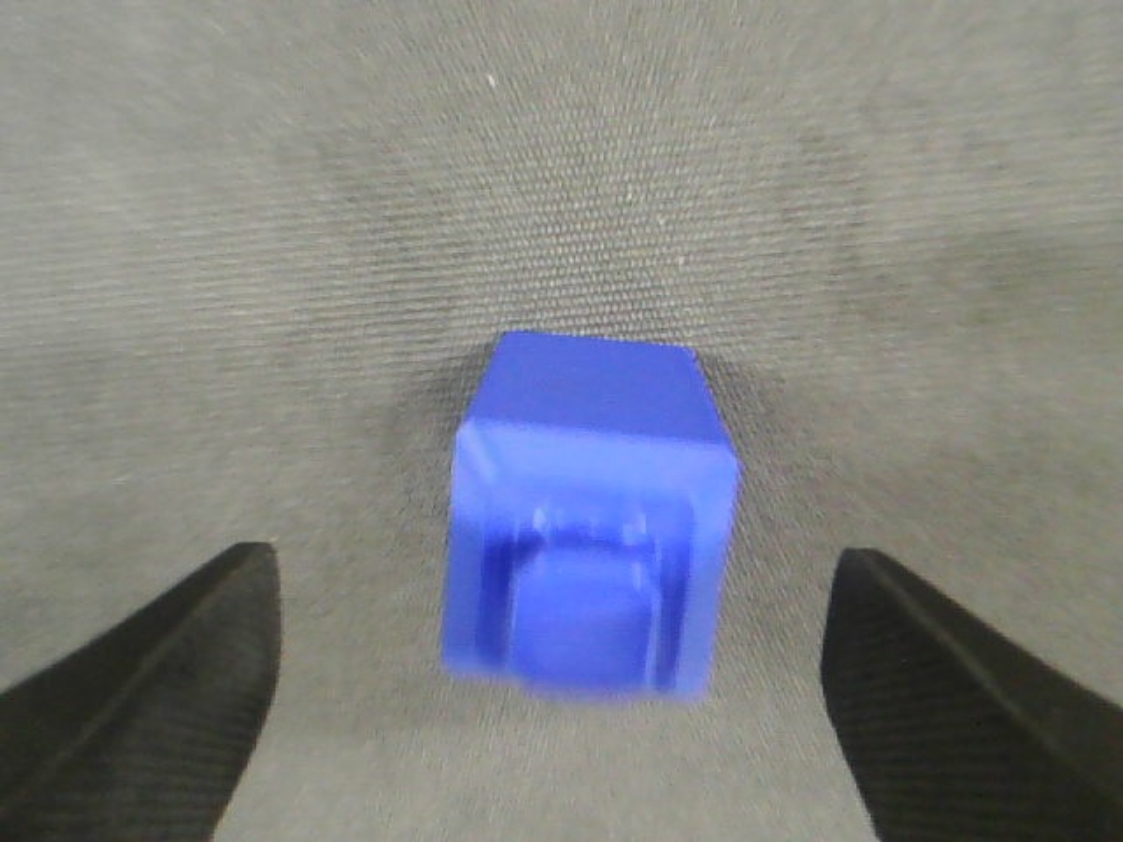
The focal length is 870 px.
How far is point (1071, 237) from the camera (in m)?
0.190
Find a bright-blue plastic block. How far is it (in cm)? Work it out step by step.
Position in the image: (593, 460)
Opposite edges: (451, 503), (729, 529)
Apparent size = √((729 − 451)² + (529 − 503)²) = 279 px
True size ≈ 4.2 cm
Depth = focal length × true size ÷ apparent size = 870 × 4.2 ÷ 279 = 13.1 cm
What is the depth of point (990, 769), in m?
0.078
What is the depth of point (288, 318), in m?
0.206
